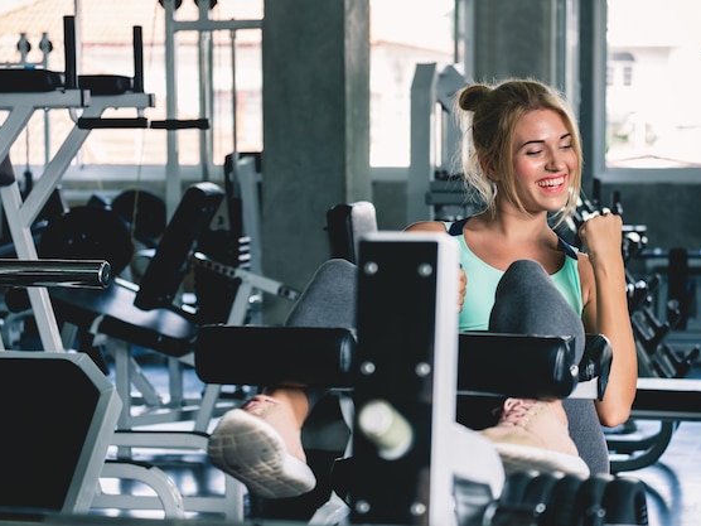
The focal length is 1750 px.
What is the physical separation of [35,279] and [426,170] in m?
4.68

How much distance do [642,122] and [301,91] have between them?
489 cm

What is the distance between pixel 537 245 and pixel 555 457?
2.89 ft

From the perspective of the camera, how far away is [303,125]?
20.5 feet

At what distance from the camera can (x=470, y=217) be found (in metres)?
2.88

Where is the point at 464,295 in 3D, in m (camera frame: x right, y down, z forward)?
(0.17, 0.05, 2.63)

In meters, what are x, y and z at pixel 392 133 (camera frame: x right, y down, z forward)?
(0.27, -0.83, 11.24)

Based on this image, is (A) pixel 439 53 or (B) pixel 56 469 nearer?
(B) pixel 56 469

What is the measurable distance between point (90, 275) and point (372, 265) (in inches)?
24.0

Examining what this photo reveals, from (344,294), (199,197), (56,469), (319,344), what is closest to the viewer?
(319,344)

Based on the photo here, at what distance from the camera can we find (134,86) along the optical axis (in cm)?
405

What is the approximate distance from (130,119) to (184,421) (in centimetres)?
205

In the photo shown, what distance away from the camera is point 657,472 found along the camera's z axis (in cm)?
549

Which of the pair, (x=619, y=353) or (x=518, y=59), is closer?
(x=619, y=353)

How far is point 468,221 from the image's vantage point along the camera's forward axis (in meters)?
2.86

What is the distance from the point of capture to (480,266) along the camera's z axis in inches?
108

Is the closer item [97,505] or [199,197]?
[97,505]

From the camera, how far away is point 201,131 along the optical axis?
674 cm

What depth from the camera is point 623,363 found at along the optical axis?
2.43m

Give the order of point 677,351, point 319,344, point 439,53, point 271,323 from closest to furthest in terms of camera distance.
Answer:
point 319,344, point 271,323, point 677,351, point 439,53

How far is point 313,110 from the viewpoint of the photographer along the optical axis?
620cm

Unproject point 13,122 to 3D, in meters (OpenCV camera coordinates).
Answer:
(-0.72, -0.30, 3.76)

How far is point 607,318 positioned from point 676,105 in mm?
8381
